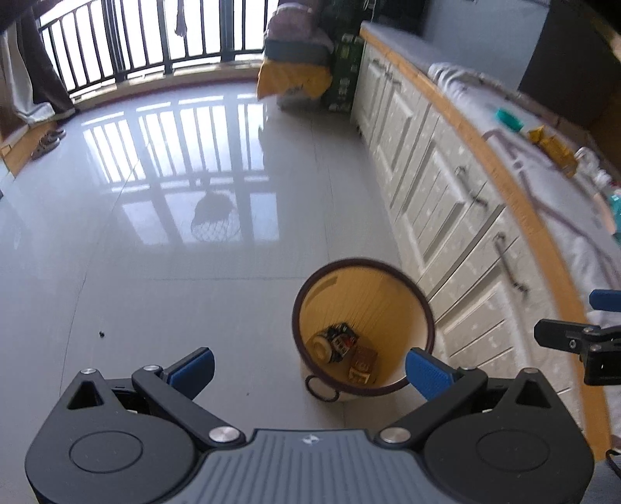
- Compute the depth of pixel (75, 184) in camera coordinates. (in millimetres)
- 989 millimetres
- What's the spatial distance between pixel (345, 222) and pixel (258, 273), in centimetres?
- 33.5 centimetres
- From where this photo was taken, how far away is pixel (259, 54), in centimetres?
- 149.9 centimetres
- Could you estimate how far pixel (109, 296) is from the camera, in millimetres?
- 730 millimetres
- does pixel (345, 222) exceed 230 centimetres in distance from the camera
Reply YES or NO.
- NO
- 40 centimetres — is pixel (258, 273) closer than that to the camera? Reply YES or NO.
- NO
